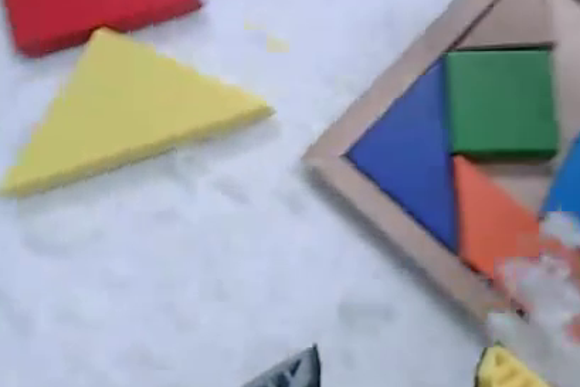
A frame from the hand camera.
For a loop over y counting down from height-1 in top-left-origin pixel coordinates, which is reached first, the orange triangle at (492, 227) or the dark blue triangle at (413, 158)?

The orange triangle.

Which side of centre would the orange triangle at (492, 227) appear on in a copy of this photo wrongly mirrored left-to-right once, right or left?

Left.

